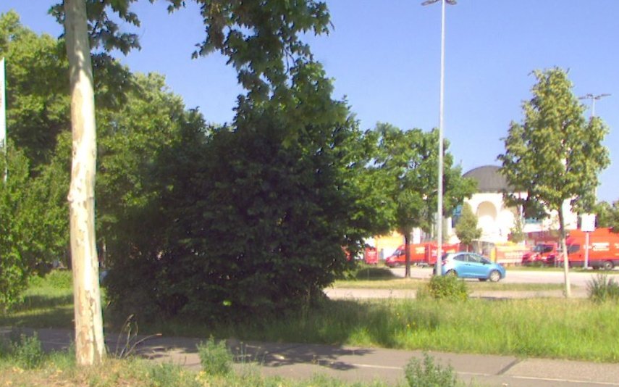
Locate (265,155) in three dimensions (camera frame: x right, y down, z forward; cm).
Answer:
(-96, -76, 1526)

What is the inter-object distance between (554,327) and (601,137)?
9.68 metres

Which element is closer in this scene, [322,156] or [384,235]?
[322,156]

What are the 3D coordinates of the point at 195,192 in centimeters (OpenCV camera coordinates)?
(-247, -3, 1529)

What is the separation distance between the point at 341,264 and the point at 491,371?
18.5 feet

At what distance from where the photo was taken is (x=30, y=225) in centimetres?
1979

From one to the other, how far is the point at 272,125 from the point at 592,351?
6839 millimetres

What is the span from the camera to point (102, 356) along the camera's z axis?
785 centimetres

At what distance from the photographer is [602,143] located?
20746 millimetres

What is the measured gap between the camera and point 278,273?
49.1 feet

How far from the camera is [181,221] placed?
14728 mm

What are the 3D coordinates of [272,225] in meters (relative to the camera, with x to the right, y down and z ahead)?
(-0.74, 0.59, 13.97)

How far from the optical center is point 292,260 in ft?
51.0

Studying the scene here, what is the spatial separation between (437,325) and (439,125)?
69.5ft

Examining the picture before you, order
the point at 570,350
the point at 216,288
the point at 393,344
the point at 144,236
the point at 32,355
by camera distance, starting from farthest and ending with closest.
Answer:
the point at 144,236 > the point at 216,288 > the point at 393,344 > the point at 570,350 > the point at 32,355

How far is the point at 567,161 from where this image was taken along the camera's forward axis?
69.3 ft

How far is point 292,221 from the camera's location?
15573 mm

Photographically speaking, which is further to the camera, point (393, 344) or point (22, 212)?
point (22, 212)

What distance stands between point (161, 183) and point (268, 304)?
3501mm

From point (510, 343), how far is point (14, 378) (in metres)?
7.79

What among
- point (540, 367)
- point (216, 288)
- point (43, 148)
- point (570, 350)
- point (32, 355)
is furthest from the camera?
point (43, 148)

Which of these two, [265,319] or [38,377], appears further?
[265,319]

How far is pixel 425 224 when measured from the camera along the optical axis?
35.4 m
